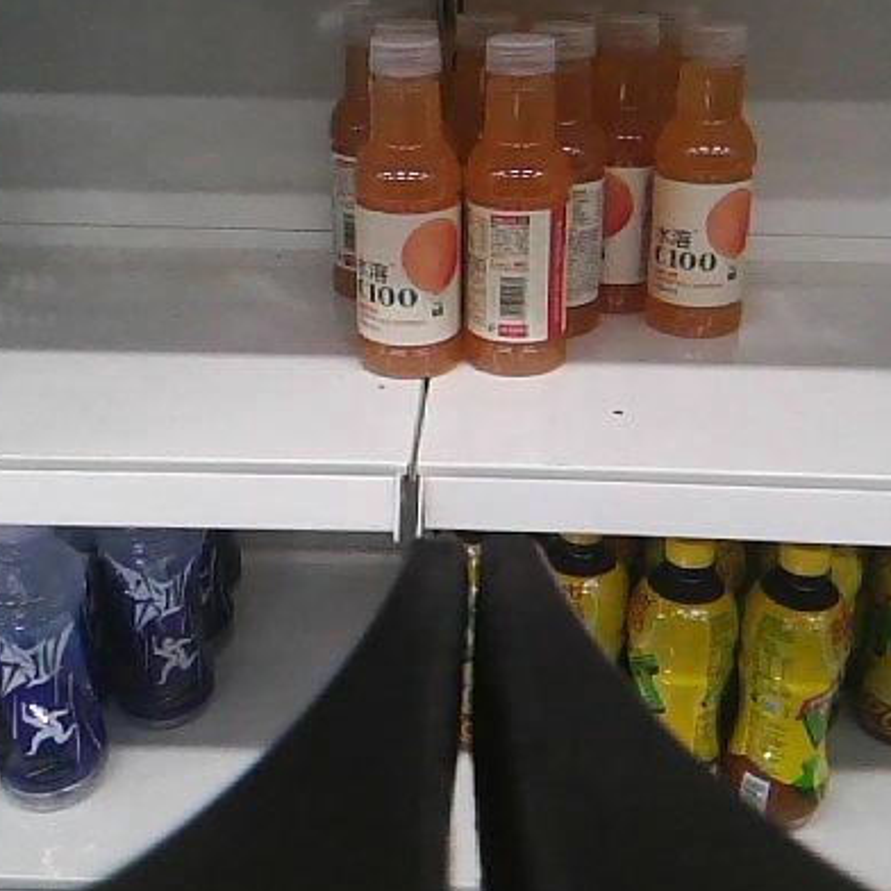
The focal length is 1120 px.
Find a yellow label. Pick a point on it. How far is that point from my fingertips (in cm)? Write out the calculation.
Where the fingertips would meet: pixel (471, 621), depth ≈ 12.0 cm
Yellow label: pixel (680, 653), depth ≈ 68.8 cm
Ahead = object depth - fingertip depth = 68.8 - 12.0 = 56.8 cm
Right of the fingertips ≈ 12.8 cm
Down from the fingertips ≈ 16.1 cm
Straight-line distance = √(ahead² + right² + down²) = √(56.8² + 12.8² + 16.1²) = 60.4 cm
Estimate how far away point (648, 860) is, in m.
0.064
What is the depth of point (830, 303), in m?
0.790
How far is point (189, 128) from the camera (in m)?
0.856
